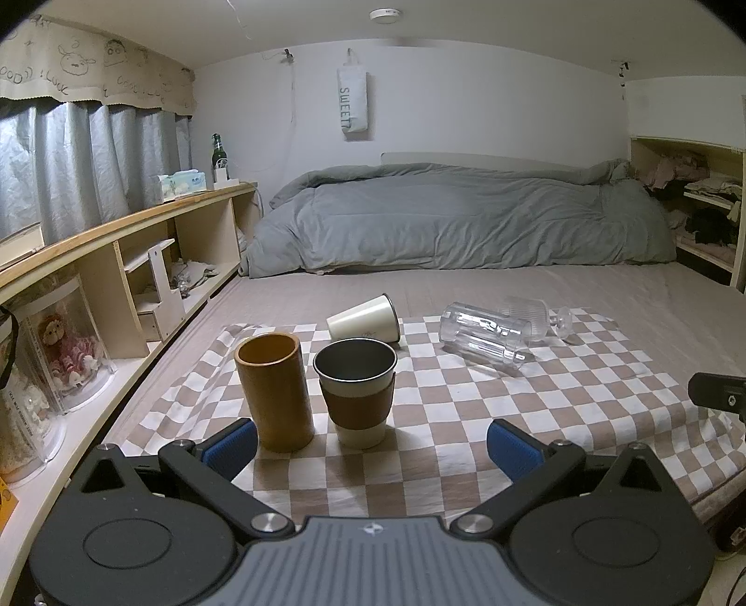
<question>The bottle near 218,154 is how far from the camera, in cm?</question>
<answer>About 129.9 centimetres.</answer>
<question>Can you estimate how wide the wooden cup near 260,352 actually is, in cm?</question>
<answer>The wooden cup near 260,352: about 6.5 centimetres.</answer>
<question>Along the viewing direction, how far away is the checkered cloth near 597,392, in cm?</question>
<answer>The depth is 42.9 centimetres.</answer>
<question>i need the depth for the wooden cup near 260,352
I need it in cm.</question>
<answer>It's roughly 37.7 centimetres from the lens.</answer>
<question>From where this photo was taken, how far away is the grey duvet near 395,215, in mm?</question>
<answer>The depth is 1184 millimetres.</answer>
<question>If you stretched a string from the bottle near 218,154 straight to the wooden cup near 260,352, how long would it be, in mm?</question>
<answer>My estimate is 1371 millimetres.</answer>
